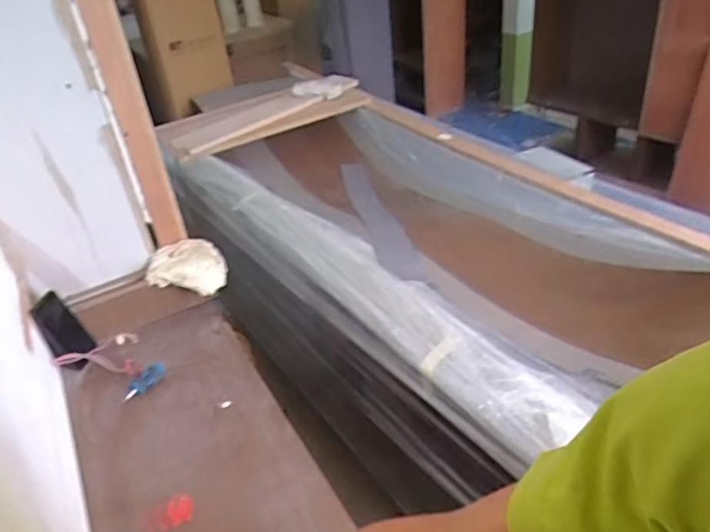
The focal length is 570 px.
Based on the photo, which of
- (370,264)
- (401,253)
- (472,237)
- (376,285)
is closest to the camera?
(376,285)

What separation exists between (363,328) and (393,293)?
0.301 feet

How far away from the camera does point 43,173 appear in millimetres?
1096

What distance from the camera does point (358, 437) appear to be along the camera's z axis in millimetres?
1362

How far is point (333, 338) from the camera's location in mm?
1240

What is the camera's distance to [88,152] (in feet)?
3.68

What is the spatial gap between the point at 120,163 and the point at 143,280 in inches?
9.87

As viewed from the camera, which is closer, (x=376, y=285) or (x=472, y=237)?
(x=376, y=285)

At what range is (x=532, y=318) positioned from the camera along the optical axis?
1.20 metres

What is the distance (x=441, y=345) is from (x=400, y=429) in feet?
0.84

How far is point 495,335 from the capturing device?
1088 millimetres

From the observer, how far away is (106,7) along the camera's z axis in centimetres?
100.6

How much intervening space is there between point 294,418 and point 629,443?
1.46 metres

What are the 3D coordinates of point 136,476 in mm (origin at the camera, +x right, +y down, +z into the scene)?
(-350, 337, 901)

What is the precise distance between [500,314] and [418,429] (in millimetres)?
288

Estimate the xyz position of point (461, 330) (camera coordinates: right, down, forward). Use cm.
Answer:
(19.1, 11.6, 104.1)

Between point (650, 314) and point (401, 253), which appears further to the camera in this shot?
point (401, 253)

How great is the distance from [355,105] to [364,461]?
4.274ft

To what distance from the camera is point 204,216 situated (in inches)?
69.34

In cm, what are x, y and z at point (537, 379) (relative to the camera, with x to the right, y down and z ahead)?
(30.4, 19.0, 97.6)

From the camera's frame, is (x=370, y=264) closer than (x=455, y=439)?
No

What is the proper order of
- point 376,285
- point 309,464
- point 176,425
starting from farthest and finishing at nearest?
point 376,285, point 176,425, point 309,464

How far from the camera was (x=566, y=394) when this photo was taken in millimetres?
944
